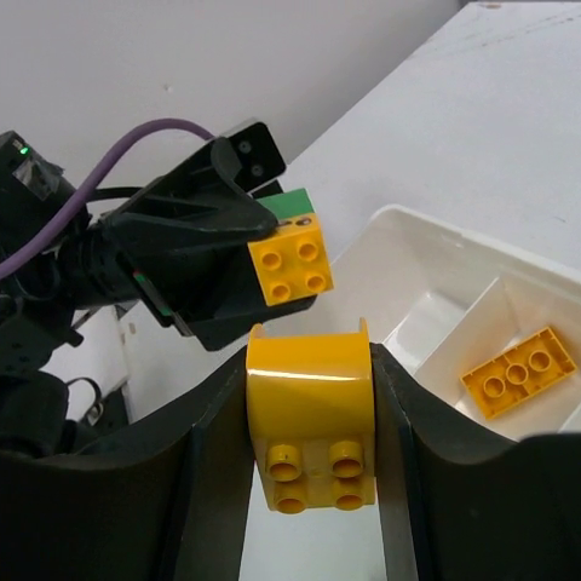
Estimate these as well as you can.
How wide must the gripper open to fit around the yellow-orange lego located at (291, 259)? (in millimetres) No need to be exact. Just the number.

30

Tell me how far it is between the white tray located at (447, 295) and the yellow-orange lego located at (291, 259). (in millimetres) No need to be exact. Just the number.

220

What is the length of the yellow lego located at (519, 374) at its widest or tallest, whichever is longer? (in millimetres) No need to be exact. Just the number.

62

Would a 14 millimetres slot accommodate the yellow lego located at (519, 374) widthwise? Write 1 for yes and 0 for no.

0

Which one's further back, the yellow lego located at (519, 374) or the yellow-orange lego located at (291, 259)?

yellow lego

